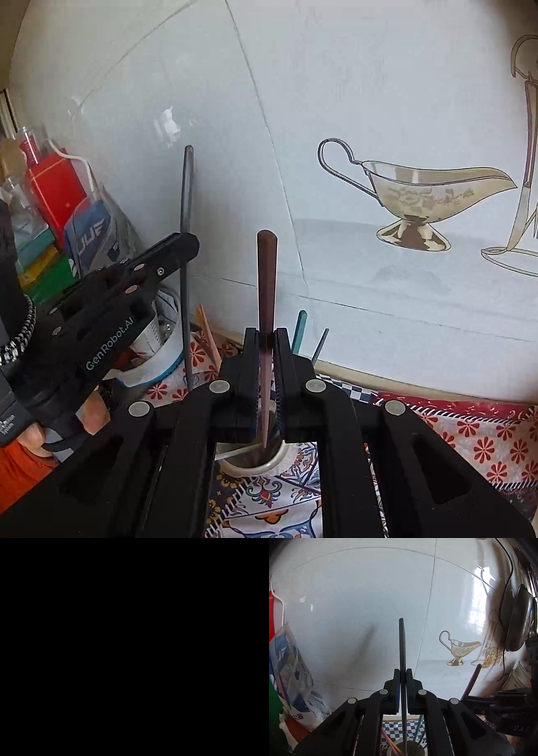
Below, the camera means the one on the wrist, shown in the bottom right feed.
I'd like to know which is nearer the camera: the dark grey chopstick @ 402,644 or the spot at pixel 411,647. The dark grey chopstick @ 402,644
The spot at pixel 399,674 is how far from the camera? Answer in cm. Approx. 10.8 cm
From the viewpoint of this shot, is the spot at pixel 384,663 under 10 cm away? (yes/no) No
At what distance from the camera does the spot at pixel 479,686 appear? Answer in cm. Approx. 29.9 cm
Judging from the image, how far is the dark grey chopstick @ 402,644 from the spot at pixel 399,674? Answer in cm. Approx. 3.6 cm
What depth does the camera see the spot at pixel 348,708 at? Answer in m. Approx. 0.056 m
